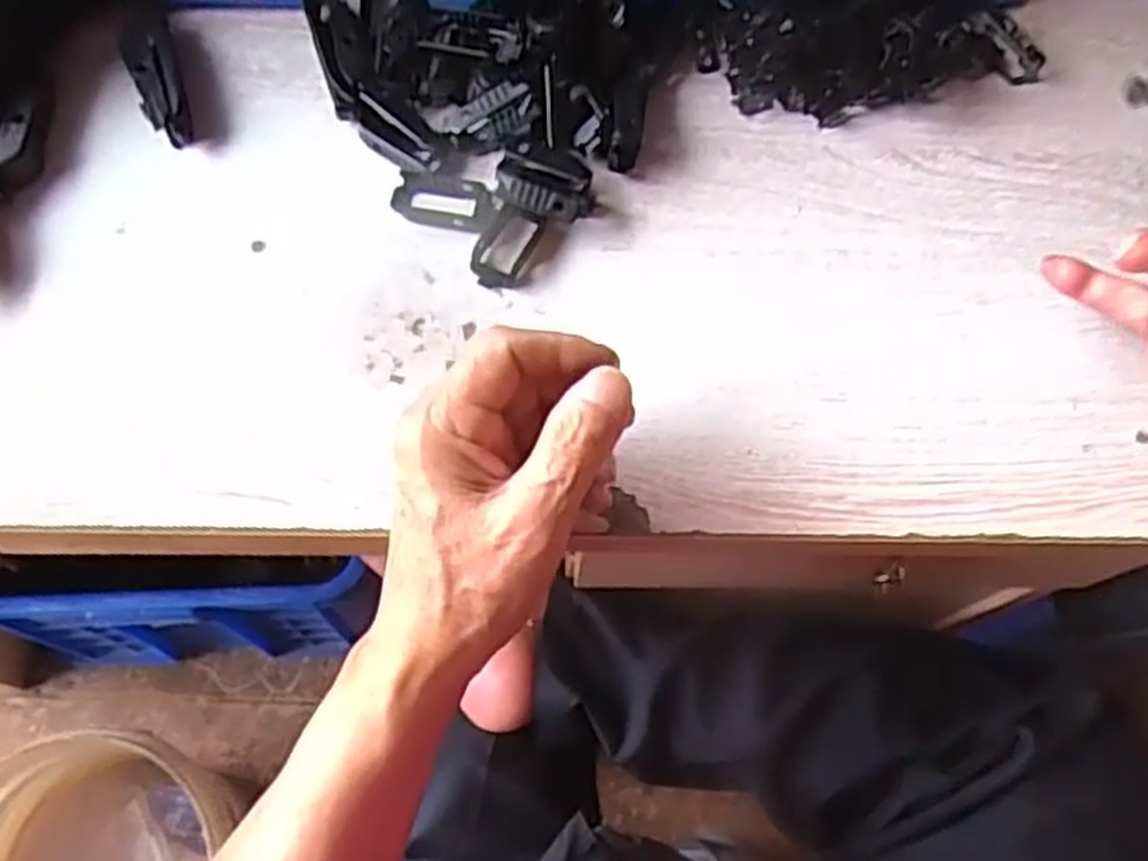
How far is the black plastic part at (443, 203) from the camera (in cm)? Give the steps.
Endpoints: (392, 192), (497, 210)
True size ≈ 5.0 cm
Size in pixels = √((497 - 392)² + (210 - 192)²) = 107 px
Focal length ≈ 930 px
Distance from the camera = focal length · true size / size in pixels = 930 · 5.0 / 107 = 43.5 cm
